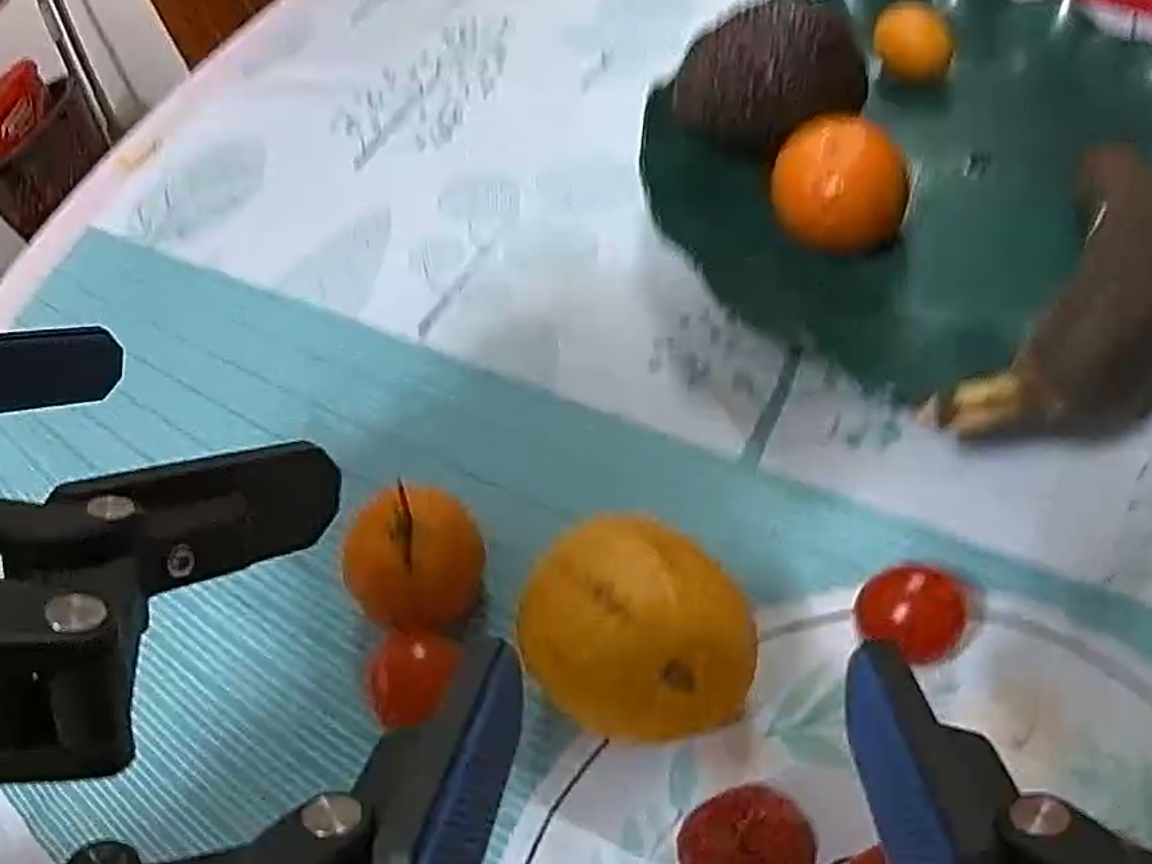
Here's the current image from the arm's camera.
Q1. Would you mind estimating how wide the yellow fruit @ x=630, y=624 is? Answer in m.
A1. I'd say 0.058 meters.

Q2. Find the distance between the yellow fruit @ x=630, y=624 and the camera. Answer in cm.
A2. It's about 16.5 centimeters away.

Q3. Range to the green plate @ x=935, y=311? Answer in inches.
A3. 9.9 inches, roughly.

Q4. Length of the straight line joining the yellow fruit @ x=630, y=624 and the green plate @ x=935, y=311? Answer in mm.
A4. Straight line: 150 millimeters.

